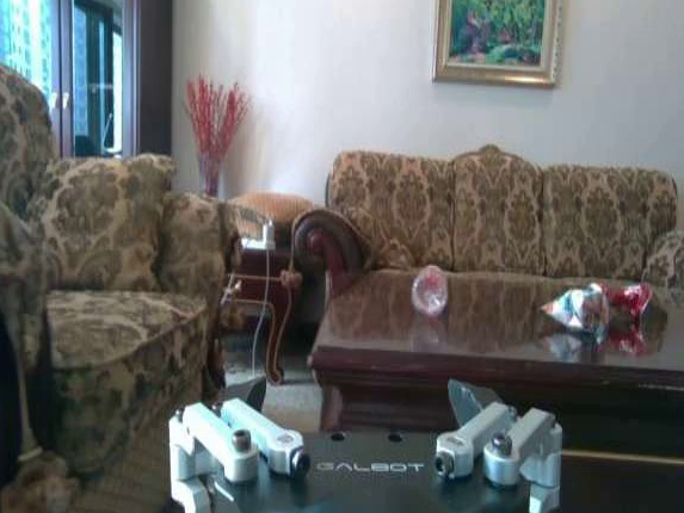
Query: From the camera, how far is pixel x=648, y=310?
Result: 0.84 meters
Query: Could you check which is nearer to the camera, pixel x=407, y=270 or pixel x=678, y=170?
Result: Pixel x=407, y=270
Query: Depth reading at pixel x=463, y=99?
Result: 2.57 meters
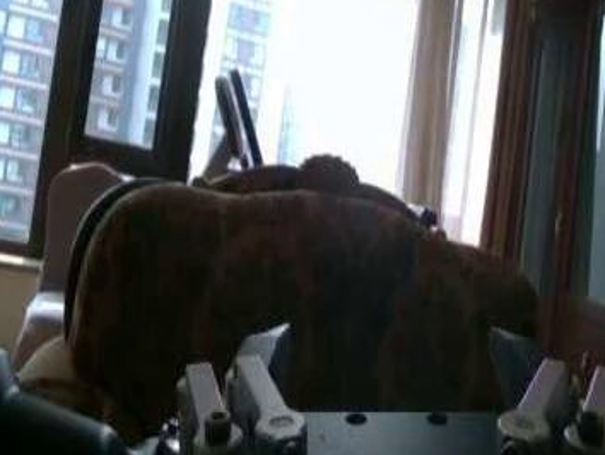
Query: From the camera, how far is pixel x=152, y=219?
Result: 1.02 meters
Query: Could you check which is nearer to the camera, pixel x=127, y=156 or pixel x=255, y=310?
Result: Pixel x=255, y=310
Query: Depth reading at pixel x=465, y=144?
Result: 2.97 meters
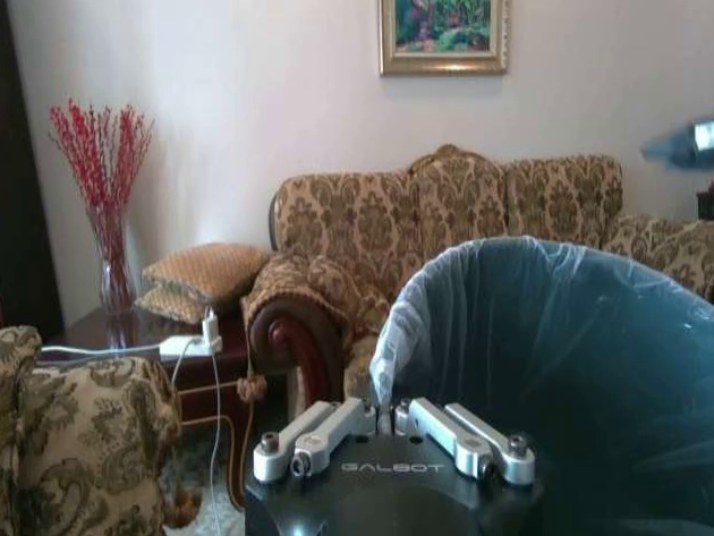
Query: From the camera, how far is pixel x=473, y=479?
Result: 0.12 meters
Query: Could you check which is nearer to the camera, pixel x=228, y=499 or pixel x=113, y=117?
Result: Pixel x=228, y=499
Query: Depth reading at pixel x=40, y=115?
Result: 1.81 meters
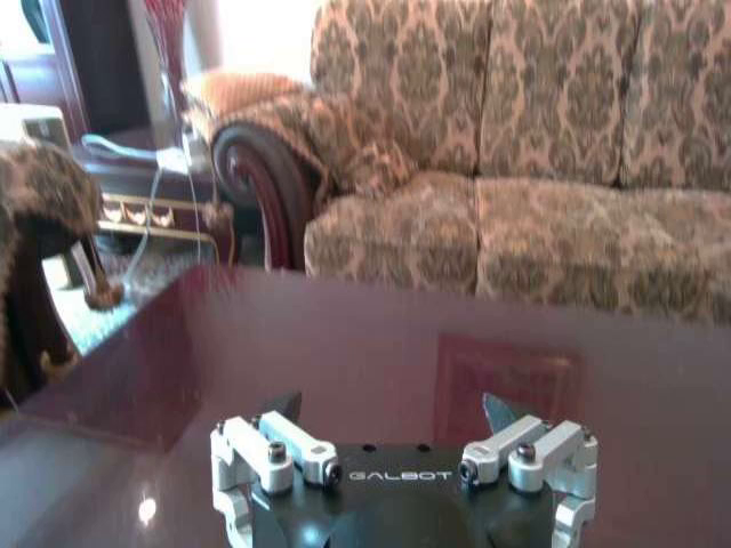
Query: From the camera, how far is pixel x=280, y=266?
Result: 1.24 meters
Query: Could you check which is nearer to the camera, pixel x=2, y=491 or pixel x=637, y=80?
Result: Pixel x=2, y=491
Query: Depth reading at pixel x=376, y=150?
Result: 1.30 meters
